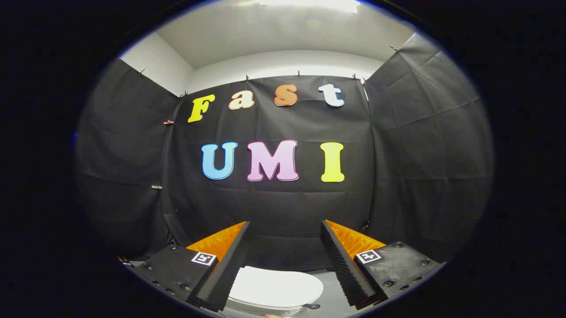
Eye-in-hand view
Between the spot at (388, 239) and the spot at (281, 105), what's closest to the camera?
The spot at (388, 239).

Distance of the spot at (294, 119) from the lens? Answer in cm.
100.9 centimeters.

What's the range from the camera to the spot at (245, 207)? Answer in cm.
95.0 centimeters.

What's the range from the camera to the spot at (384, 224)? Answer in cm.
68.9 centimeters.

Quick one: depth of the spot at (228, 142)? Answer in cm.
103.6 centimeters.

distance from camera to the spot at (273, 257)? Answer in cm.
88.3 centimeters.

Could you tell me how far apart the spot at (384, 224) and the spot at (273, 257) really are? Answer in cm.
88.3 centimeters.

Tell me the distance between the spot at (281, 105) and the spot at (388, 239). Answer in cm.
139.2 centimeters.

